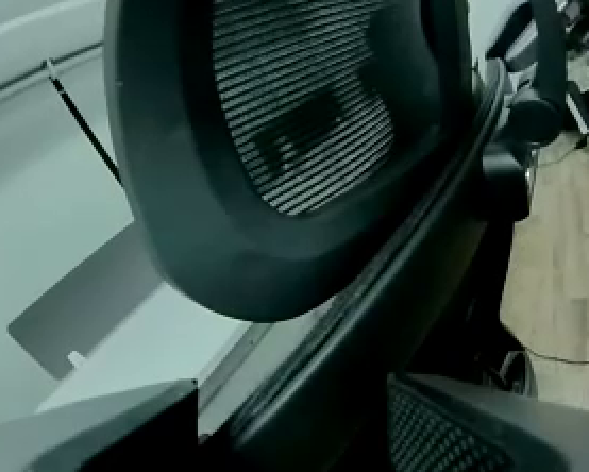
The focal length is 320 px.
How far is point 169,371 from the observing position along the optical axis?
63.1cm

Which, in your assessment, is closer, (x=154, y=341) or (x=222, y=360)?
(x=222, y=360)

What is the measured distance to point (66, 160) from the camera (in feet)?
3.691

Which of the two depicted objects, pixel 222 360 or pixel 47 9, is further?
pixel 47 9

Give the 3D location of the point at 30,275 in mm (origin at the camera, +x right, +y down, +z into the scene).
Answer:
(-1002, 156, 1008)

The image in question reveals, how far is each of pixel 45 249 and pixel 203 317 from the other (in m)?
0.813

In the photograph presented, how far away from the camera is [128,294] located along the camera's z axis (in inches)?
39.26

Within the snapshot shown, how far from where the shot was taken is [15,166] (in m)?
0.982

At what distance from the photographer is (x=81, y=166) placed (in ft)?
3.836

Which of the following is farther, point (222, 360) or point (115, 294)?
point (115, 294)

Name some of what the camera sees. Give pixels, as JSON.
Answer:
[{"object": "black frame bar", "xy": [330, 328]}, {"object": "mesh headrest", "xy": [296, 69]}]

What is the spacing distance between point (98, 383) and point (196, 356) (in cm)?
35.4

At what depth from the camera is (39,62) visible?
3.285 ft

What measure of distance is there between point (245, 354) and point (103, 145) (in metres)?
1.134

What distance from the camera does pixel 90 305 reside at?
909 mm

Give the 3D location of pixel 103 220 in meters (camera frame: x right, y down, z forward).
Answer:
(-0.803, -0.065, 1.223)

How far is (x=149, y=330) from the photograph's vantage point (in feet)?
2.772

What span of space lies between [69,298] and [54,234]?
381 millimetres
